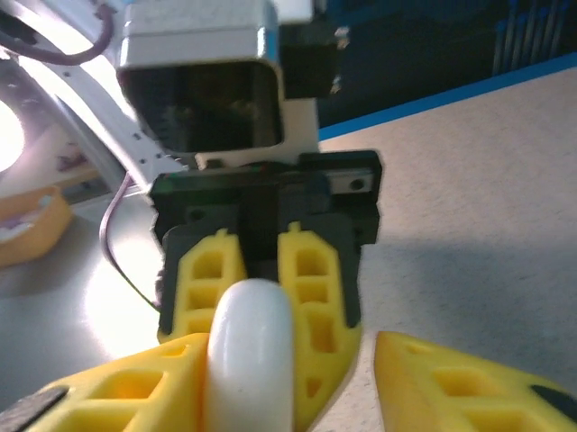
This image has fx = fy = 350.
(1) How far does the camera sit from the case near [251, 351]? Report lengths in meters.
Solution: The camera is 0.08 m from the case near [251, 351].
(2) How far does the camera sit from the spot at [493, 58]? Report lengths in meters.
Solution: The camera is 0.68 m from the spot at [493, 58].
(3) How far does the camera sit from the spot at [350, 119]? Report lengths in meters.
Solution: The camera is 0.74 m from the spot at [350, 119].
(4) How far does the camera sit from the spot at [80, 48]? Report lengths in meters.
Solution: The camera is 0.27 m from the spot at [80, 48].
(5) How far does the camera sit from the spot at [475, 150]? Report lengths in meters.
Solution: The camera is 0.54 m from the spot at [475, 150].
